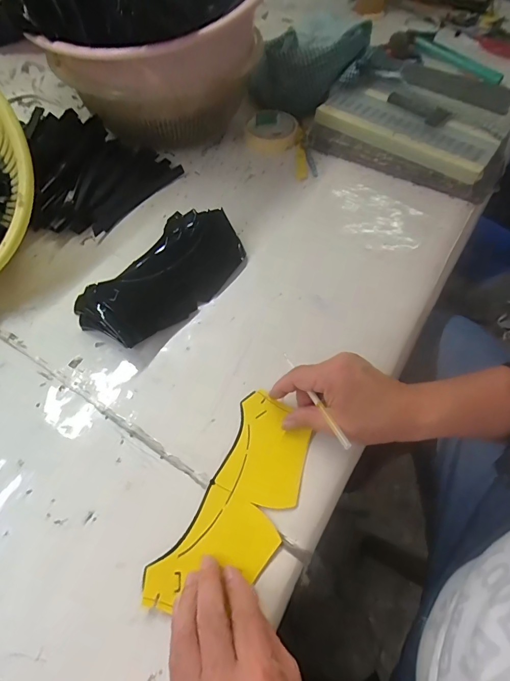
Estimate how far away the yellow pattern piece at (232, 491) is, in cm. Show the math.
Edge pixels: (286, 405), (166, 614)
True size ≈ 22.1 cm
Size in the image = √((286 − 166)² + (614 − 405)²) = 241 px
Focal length ≈ 390 px
Distance from the camera = focal length × true size ÷ size in the image = 390 × 22.1 ÷ 241 = 35.8 cm
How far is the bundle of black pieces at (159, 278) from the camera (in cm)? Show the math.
Edge pixels: (82, 329), (224, 211)
True size ≈ 22.4 cm
Size in the image = √((224 − 82)² + (329 − 211)²) = 185 px
Distance from the camera = focal length × true size ÷ size in the image = 390 × 22.4 ÷ 185 = 47.2 cm
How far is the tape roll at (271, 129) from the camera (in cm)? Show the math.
Edge pixels: (245, 131), (298, 131)
True size ≈ 8.7 cm
Size in the image = 298 − 245 = 53 px
Distance from the camera = focal length × true size ÷ size in the image = 390 × 8.7 ÷ 53 = 64.0 cm
